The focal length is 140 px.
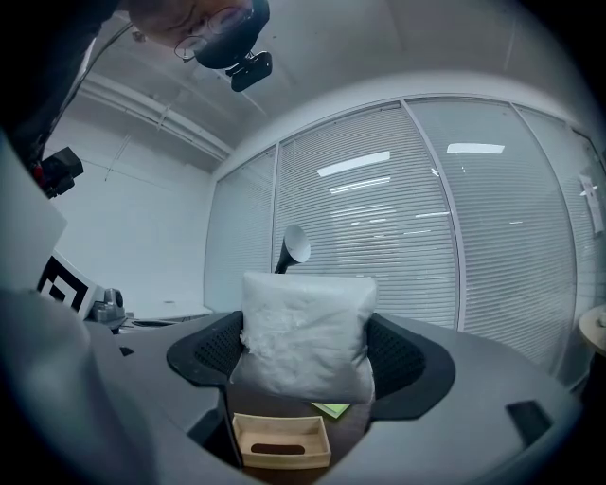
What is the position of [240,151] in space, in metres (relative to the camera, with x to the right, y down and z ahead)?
(-0.750, -1.090, 1.463)

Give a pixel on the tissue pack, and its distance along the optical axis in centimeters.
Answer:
(305, 333), 7.3 centimeters

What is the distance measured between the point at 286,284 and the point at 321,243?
2.436ft

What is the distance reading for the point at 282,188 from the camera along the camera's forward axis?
104.7 centimetres

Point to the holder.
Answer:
(280, 440)

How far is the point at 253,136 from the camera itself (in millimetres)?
1402

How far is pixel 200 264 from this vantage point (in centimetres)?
145.1

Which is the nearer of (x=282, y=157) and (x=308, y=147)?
(x=308, y=147)

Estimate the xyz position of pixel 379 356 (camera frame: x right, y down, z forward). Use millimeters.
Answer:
(41, 63, 61)

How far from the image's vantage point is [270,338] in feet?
0.238

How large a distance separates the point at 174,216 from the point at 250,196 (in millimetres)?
987

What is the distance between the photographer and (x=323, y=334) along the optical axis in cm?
7.2

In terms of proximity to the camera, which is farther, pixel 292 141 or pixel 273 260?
pixel 292 141

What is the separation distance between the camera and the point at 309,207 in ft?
2.951

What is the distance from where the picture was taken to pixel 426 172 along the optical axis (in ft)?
1.878

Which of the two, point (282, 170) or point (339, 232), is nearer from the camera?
point (339, 232)

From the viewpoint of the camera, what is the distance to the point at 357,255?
0.704 m

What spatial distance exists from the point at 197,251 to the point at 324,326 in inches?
73.40

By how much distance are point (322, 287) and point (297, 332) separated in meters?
0.030
